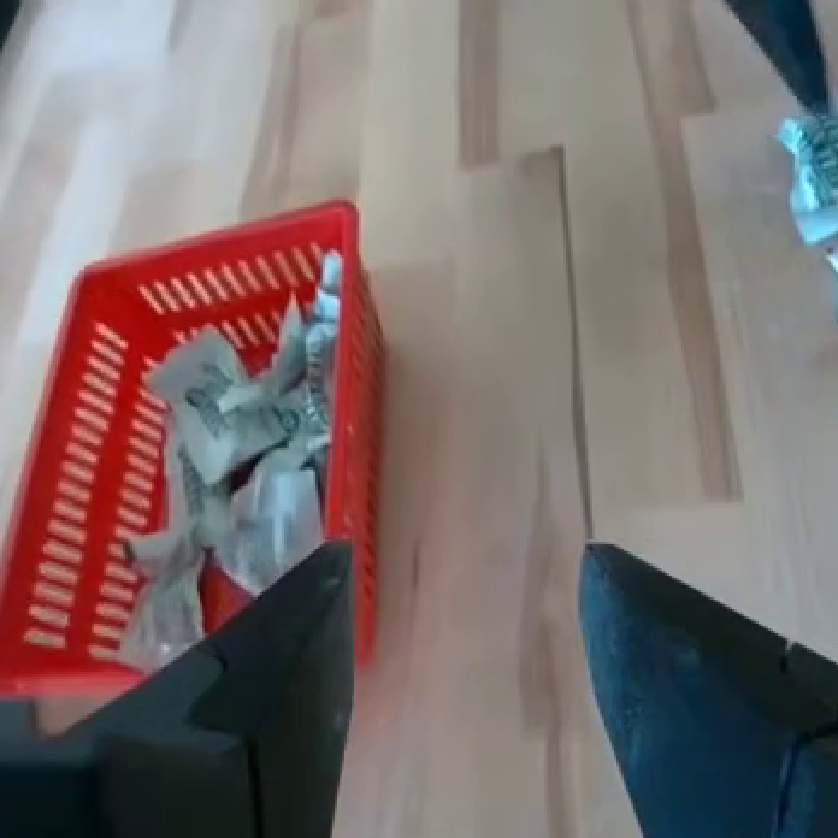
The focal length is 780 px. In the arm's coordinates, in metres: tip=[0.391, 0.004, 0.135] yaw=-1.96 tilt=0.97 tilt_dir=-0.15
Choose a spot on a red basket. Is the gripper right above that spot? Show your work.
Red basket: at (80, 458)
Going straight down, the gripper lands at: (588, 753)
Gap right in the picture ≈ -0.154 m
Gap up in the picture ≈ 0.096 m
Picture right, in the arm's axes = (cos(yaw), sin(yaw)) = (cos(-1.96), sin(-1.96)) = (-0.379, -0.925)
Picture up, in the arm's axes = (-sin(yaw), cos(yaw)) = (0.925, -0.379)
Move = gap right × picture right + gap up × picture up = -0.154 × (-0.379, -0.925) + 0.096 × (0.925, -0.379) = (0.147, 0.106) m
Target = tip + move = (0.391, 0.004) + (0.147, 0.106) = (0.538, 0.110) m
Length of the move = √(0.147² + 0.106²) = 0.181 m
Lined up (within 0.02 m)? 0.181 ≥ 0.02, so no
